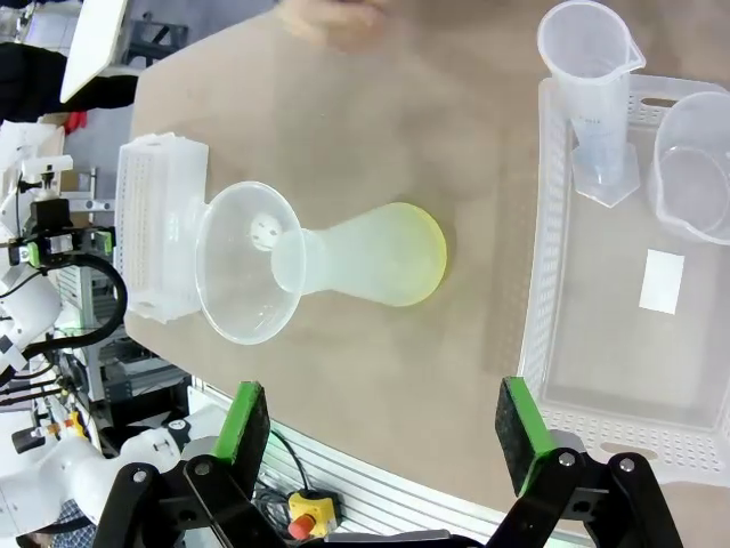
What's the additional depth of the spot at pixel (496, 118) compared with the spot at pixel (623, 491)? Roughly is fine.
0.28 metres
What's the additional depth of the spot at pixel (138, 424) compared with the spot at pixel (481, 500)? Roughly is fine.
1.73 metres
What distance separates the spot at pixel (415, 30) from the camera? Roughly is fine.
0.39 metres
